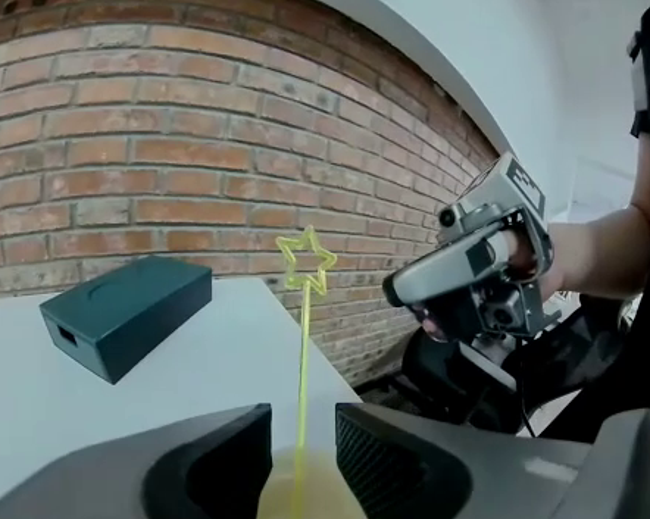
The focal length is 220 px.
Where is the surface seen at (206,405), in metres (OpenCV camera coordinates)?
(-0.127, 0.155, 0.185)

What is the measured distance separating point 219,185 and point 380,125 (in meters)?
0.475

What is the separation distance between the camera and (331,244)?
652 mm

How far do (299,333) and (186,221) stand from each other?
0.326 meters

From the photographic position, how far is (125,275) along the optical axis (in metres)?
0.278

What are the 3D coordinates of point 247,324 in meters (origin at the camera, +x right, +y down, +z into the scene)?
(-0.130, 0.108, 0.347)

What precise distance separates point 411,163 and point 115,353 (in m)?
0.875

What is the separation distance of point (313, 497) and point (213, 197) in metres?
0.509

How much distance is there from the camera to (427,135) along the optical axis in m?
0.732

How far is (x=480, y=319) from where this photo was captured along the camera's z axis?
0.603 ft

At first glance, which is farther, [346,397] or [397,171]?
[397,171]

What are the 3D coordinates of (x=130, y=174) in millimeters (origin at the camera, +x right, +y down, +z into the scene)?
(-356, -178, 323)

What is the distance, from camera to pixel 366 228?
71.1 centimetres

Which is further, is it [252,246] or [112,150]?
[252,246]

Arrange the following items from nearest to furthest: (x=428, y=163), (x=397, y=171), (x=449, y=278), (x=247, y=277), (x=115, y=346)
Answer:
(x=449, y=278)
(x=115, y=346)
(x=247, y=277)
(x=397, y=171)
(x=428, y=163)

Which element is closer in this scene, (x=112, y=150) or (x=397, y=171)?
(x=112, y=150)

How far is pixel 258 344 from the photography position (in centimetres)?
30.4

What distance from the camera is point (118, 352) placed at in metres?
0.172

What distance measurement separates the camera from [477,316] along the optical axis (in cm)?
18.4

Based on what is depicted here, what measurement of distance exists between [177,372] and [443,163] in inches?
40.89

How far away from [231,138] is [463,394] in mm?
1044

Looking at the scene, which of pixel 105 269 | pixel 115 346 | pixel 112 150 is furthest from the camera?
pixel 105 269

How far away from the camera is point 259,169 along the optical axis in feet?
1.546
